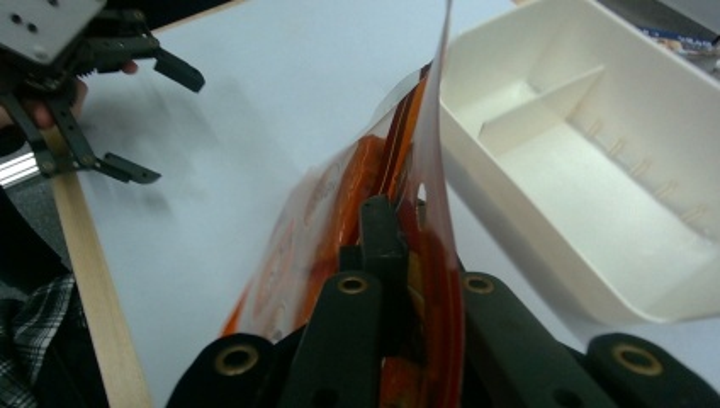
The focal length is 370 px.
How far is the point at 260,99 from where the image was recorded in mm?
369

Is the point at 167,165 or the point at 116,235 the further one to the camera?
the point at 167,165

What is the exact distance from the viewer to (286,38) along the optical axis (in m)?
0.412

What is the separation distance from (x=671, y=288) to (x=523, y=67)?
222 mm

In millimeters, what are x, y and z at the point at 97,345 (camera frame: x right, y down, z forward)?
(-195, 106, 272)

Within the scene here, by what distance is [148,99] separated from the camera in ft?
1.217

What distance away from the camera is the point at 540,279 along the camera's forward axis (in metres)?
0.276

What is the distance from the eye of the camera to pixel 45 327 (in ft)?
1.136

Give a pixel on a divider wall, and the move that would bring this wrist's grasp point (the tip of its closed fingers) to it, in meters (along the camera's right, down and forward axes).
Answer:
[535, 106], offset (0.131, -0.084, 0.180)

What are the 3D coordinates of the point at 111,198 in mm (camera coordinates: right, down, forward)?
(-215, -5, 318)

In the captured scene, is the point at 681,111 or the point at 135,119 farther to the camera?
the point at 135,119

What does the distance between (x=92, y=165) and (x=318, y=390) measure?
282 mm

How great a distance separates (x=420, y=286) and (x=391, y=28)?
1.328ft

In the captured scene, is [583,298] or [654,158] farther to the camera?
[654,158]

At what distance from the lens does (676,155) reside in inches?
11.14

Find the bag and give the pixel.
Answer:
(340,211)

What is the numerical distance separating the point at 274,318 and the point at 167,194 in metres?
0.148

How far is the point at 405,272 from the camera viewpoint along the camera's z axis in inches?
3.13

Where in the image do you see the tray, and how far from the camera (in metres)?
[525, 211], 0.264 metres

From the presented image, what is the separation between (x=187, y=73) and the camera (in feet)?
1.007
